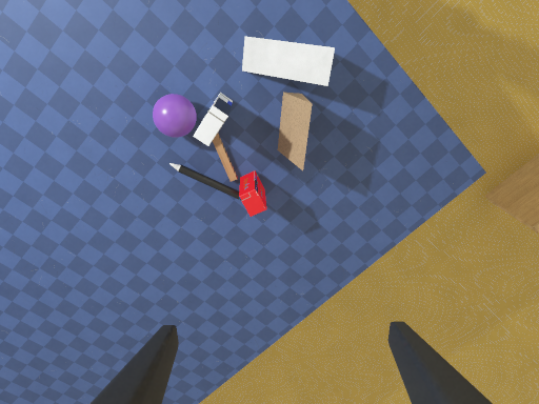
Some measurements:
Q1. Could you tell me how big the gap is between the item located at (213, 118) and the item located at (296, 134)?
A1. 7.4 cm.

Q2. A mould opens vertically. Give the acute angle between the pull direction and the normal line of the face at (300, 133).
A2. 73 degrees.

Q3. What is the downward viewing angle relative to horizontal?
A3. 65 degrees.

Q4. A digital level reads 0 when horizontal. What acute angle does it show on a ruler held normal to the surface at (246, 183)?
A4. 0 degrees.

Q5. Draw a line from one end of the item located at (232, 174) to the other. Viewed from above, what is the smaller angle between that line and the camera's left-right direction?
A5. 70 degrees.

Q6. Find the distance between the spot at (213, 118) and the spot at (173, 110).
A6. 8.5 cm.

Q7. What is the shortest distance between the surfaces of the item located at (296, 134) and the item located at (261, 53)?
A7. 2.1 cm.

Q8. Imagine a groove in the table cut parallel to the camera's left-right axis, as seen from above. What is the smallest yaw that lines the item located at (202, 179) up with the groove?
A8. 28 degrees.

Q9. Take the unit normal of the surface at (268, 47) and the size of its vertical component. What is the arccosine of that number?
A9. 33 degrees.

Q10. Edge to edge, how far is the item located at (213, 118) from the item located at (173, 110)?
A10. 0.9 cm.

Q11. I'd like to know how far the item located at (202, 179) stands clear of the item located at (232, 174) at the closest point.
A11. 1.1 cm.

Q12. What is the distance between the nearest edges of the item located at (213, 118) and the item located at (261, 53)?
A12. 4.3 cm.

